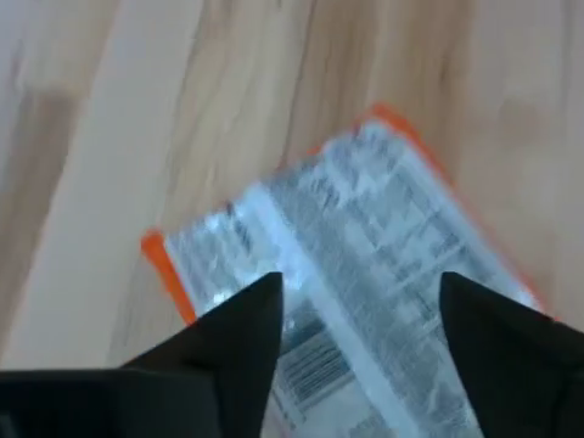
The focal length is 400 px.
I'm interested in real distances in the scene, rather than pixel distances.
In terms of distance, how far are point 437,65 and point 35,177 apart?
198mm

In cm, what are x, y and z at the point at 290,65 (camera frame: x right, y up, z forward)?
(0.0, 7.5, 19.4)

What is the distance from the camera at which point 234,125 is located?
190mm

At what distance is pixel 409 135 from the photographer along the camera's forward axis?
0.585 ft

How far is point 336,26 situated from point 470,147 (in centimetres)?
9.0

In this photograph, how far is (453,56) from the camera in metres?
0.185

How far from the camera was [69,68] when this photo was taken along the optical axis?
0.207 m

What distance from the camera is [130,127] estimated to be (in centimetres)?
19.6

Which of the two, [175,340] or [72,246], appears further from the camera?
[72,246]

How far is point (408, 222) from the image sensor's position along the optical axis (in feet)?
0.553

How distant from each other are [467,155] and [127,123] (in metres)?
0.162

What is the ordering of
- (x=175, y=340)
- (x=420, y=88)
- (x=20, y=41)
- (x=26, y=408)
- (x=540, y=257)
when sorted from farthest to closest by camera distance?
(x=20, y=41) → (x=420, y=88) → (x=540, y=257) → (x=175, y=340) → (x=26, y=408)

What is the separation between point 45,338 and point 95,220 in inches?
2.15

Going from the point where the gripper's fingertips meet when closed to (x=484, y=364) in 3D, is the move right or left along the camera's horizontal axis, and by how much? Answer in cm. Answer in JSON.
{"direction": "right", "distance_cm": 2.1}

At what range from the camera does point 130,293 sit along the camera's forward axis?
177 mm

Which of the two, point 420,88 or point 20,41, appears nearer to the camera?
point 420,88

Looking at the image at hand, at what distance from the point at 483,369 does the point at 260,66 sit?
0.548 ft

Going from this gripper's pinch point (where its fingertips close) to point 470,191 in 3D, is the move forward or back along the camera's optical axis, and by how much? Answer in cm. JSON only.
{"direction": "forward", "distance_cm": 6.1}

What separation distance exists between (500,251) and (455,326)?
0.087m

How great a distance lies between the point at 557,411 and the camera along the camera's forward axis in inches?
2.24

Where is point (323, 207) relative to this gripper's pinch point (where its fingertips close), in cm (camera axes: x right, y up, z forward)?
(-0.5, 2.5, 6.7)

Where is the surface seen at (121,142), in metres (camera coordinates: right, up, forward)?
(-0.081, 0.036, 0.194)

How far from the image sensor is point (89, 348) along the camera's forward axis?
6.87 inches

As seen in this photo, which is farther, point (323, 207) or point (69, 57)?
point (69, 57)

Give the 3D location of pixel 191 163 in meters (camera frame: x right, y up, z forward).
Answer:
(-0.046, 0.026, 0.188)

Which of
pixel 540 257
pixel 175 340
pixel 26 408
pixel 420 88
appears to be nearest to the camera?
pixel 26 408

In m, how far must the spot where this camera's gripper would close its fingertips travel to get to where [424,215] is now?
0.075
